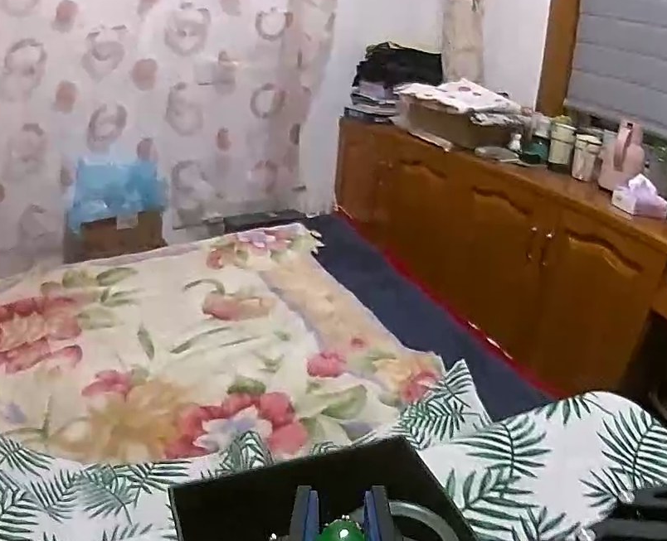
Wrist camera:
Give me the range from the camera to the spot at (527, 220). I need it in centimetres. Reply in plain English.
Along the camera's viewing axis, the spot at (527, 220) is 147.1 centimetres out.
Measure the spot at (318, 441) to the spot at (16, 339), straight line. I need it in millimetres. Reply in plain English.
The spot at (318, 441) and the spot at (16, 339) are 674 millimetres apart.
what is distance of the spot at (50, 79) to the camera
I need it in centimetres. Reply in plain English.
The range from the camera to the spot at (50, 79) is 157.9 centimetres.
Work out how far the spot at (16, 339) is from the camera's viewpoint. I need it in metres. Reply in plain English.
The camera sees the spot at (16, 339) at a depth of 0.899 metres.
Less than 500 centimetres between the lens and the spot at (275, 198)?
yes
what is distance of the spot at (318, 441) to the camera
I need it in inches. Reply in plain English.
From the viewpoint of this photo, the spot at (318, 441) is 27.4 inches away.
